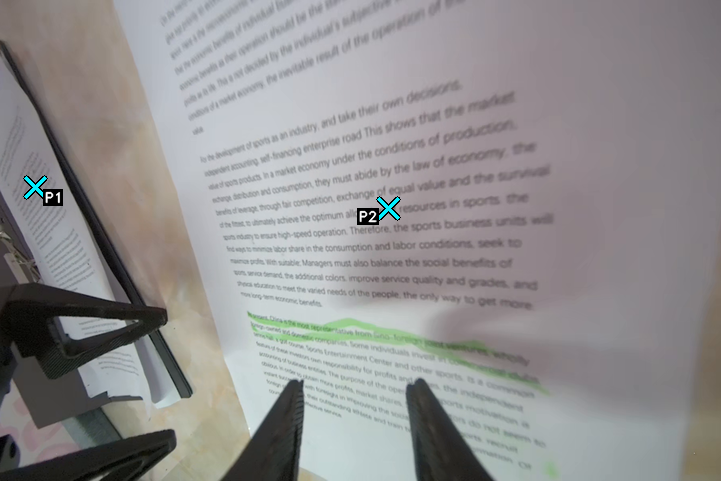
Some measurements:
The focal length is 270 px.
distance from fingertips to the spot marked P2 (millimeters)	63
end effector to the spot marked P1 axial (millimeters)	208
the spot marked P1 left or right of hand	left
